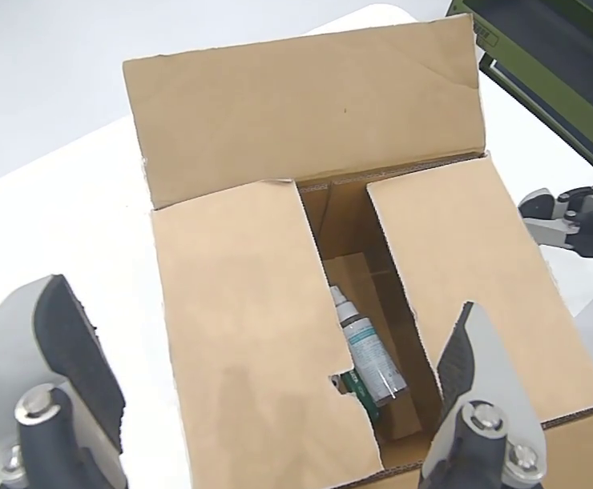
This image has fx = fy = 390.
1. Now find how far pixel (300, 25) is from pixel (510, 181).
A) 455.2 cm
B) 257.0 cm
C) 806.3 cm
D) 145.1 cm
D
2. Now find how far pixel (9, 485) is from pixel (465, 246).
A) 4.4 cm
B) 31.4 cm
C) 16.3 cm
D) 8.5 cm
B
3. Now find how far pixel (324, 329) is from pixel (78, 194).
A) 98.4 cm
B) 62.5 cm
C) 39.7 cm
C
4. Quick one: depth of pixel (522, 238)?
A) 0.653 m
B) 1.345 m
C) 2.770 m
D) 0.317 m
D
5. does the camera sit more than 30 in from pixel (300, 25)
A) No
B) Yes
B
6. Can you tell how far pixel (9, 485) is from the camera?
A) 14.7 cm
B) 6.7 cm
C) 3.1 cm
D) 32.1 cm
B
